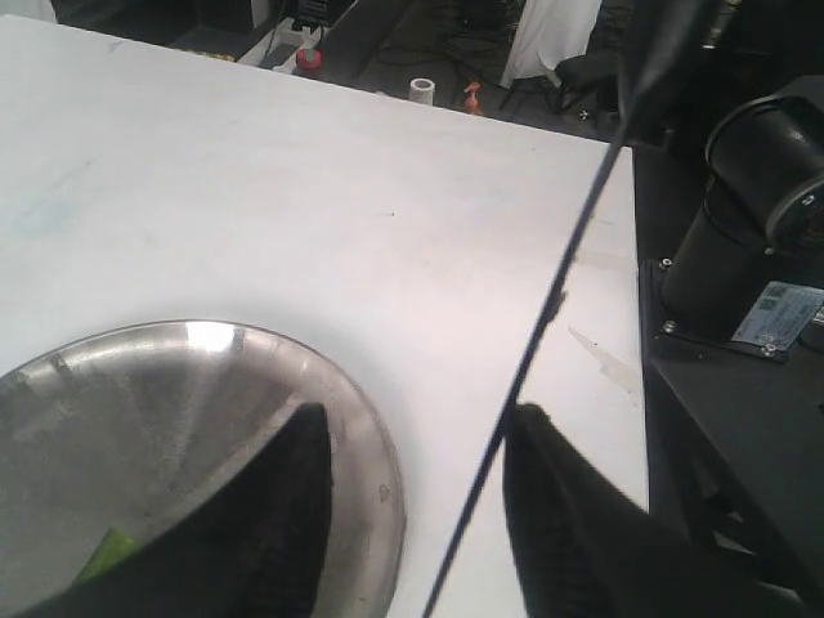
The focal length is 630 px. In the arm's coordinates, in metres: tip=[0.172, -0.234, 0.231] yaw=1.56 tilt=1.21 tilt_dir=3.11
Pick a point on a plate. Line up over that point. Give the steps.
Plate: at (193, 375)
Going straight down, the gripper lands: below the image
Error right in the image ≈ -0.126 m
Error up in the image ≈ 0.194 m
Image right, in the arm's axes = (cos(yaw), sin(yaw)) = (cos(1.56), sin(1.56)) = (0.011, 1.000)
Image up, in the arm's axes = (-sin(yaw), cos(yaw)) = (-1.000, 0.011)
Move = error right × image right + error up × image up = -0.126 × (0.011, 1.000) + 0.194 × (-1.000, 0.011) = (-0.195, -0.124) m
Goal = tip + move = (0.172, -0.234) + (-0.195, -0.124) = (-0.023, -0.358) m
Distance to move = √((-0.195)² + (-0.124)²) = 0.231 m
Lined up already (within 0.02 m)? 0.231 ≥ 0.02, so no
